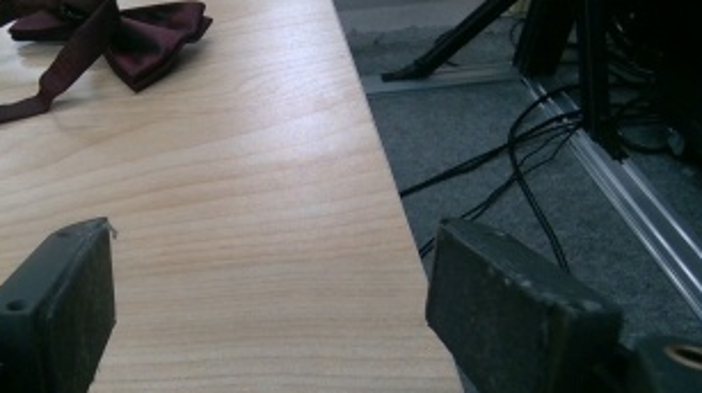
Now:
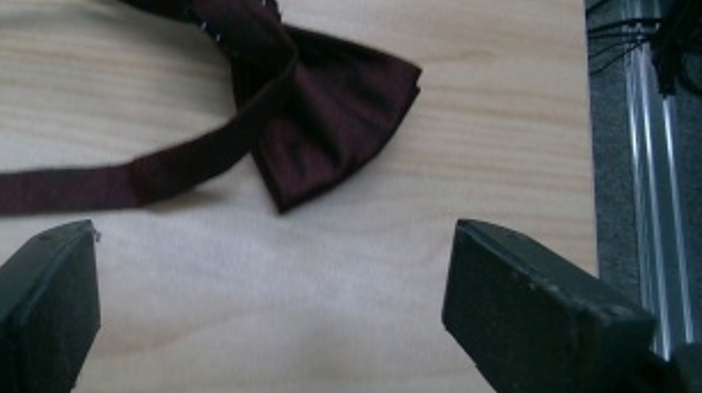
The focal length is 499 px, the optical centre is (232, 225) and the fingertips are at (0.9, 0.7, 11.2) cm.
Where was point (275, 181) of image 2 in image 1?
[122, 68]
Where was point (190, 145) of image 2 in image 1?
[63, 51]
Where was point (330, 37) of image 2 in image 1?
[148, 7]
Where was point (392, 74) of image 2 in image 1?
[186, 10]
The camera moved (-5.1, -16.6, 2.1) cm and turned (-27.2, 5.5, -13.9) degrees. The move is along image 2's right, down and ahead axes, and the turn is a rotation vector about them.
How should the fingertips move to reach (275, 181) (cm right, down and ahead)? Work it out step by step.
Same point in image 1: (122, 68)
Lens distortion: small
With the camera's turn undone = (122, 68) rotated by (27.2, -5.5, 13.9) degrees = (114, -320)
Disparity in y = -320 - 181 = -501 px
Pixels from centre = -320 - 225 = -545 px
Depth = (focal length * move down - pixels from centre * move ahead) / disparity = (499 * (-16.6) - (-545) * 2.1) / (-501) = (-8283.4 - (-1144.5)) / (-501) = -7138.9 / (-501) = 14.2 cm
Right of the camera = (x - centre x) * depth / focal length = (275 - 232) * 14.2 / 499 = 1.2 cm
Down from the camera = (y - centre y) * depth / focal length = (181 - 225) * 14.2 / 499 = -1.3 cm
From the fingertips = (right, down, depth) - fingertips = (1.2, -1.3, 14.2) - (0.9, 0.7, 11.2) = (0.3, -2.0, 3.0) cm
Would the fingertips close on that exact spot? no
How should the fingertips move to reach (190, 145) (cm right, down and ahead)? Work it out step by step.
Same point in image 1: (63, 51)
Lens distortion: small
With the camera's turn undone = (63, 51) rotated by (27.2, -5.5, 13.9) degrees = (31, -385)
Disparity in y = -385 - 145 = -530 px
Pixels from centre = -385 - 225 = -610 px
Depth = (focal length * move down - pixels from centre * move ahead) / disparity = (499 * (-16.6) - (-610) * 2.1) / (-530) = (-8283.4 - (-1281)) / (-530) = -7002.4 / (-530) = 13.2 cm
Right of the camera = (x - centre x) * depth / focal length = (190 - 232) * 13.2 / 499 = -1.1 cm
Down from the camera = (y - centre y) * depth / focal length = (145 - 225) * 13.2 / 499 = -2.1 cm
From the fingertips = (right, down, depth) - fingertips = (-1.1, -2.1, 13.2) - (0.9, 0.7, 11.2) = (-2.0, -2.8, 2.0) cm
Would the fingertips close on that exact spot? no
